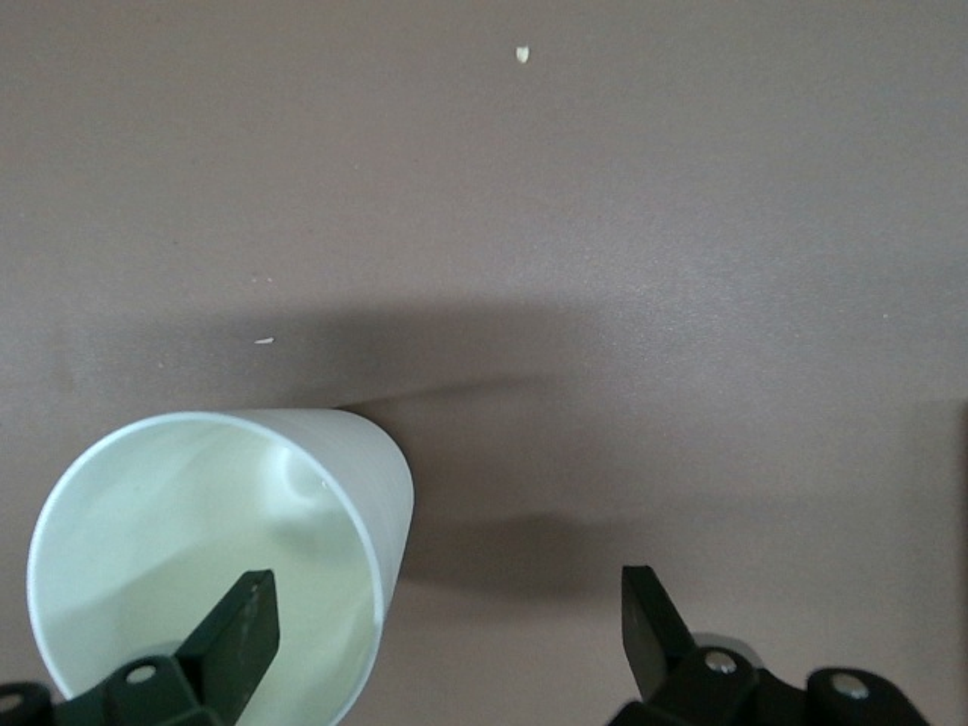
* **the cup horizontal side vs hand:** Left
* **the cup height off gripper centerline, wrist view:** Up: 0.022 metres
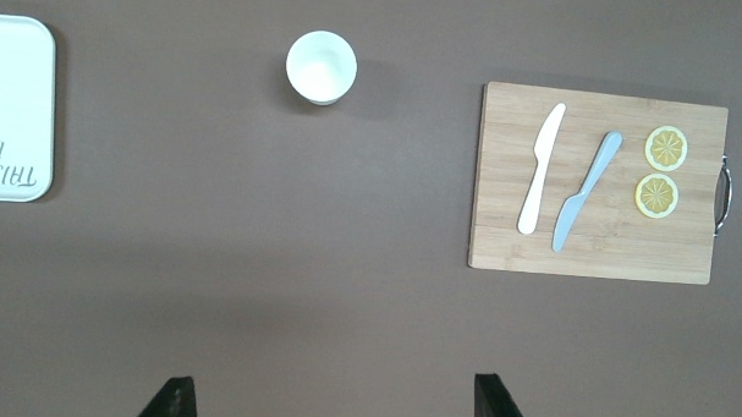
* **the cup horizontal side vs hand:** Left
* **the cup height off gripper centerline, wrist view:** Up: 0.188 metres
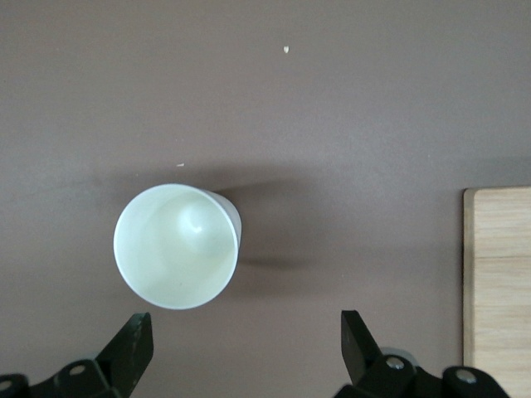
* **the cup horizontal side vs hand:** Left
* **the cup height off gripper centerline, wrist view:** Up: 0.021 metres
